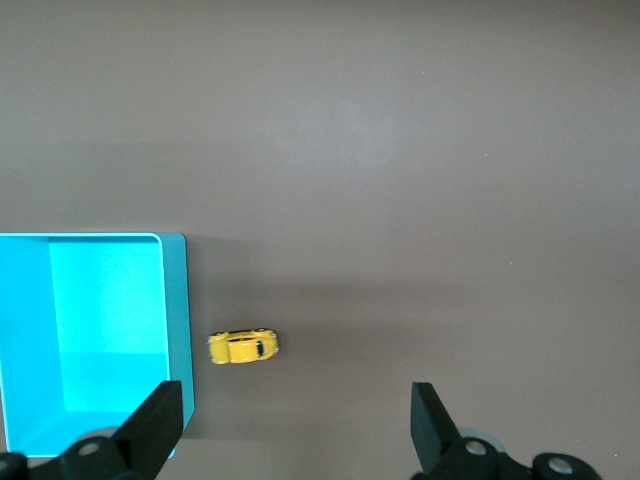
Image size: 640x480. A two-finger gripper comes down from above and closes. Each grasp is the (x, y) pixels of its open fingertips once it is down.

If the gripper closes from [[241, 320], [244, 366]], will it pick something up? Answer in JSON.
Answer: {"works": true}

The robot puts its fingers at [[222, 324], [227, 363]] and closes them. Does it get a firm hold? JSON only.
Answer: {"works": true}

